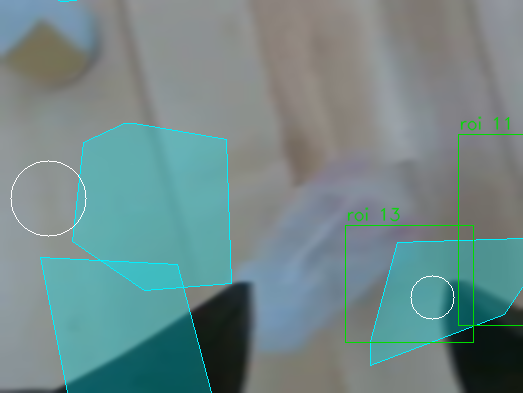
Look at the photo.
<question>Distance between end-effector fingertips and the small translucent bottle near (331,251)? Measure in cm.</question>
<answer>Around 5.3 cm.</answer>
